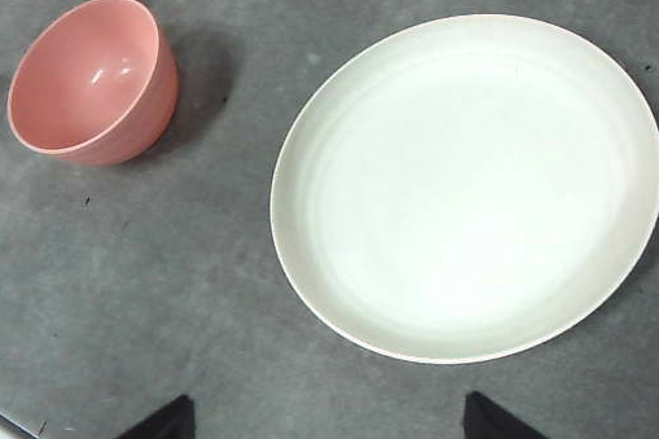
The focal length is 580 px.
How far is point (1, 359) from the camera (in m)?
0.393
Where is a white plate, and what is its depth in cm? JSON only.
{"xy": [468, 184], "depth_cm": 32.3}
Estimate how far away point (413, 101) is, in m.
0.349
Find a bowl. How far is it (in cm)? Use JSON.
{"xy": [91, 78], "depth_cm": 42.5}
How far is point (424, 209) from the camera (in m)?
0.327
